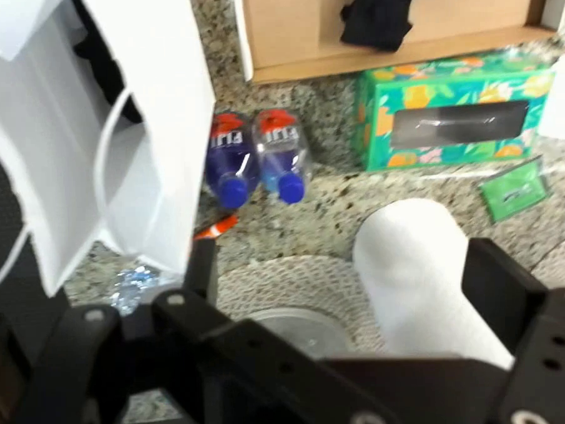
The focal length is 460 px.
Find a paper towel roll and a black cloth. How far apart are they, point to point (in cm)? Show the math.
Paper towel roll: pixel (412, 241), depth ≈ 55.5 cm
Black cloth: pixel (378, 26), depth ≈ 57.0 cm
Gap across the image ≈ 27.0 cm
Depth gap = 57.0 − 55.5 = 1.5 cm
Straight-line distance = √(gap across the image² + depth gap²) = √(27.0² + 1.5²) = 27.0 cm
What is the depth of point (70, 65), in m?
0.522
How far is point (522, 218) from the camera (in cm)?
65.6
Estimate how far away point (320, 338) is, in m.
0.733
